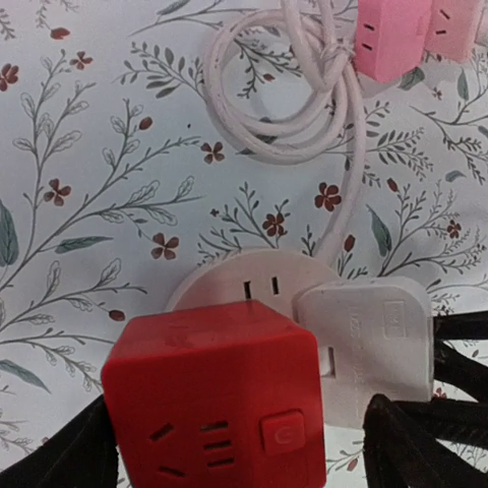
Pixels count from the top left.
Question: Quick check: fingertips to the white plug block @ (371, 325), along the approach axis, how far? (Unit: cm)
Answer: 3.5 cm.

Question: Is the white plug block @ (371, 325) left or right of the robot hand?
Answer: Right.

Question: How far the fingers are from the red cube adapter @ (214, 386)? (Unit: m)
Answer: 0.019 m.

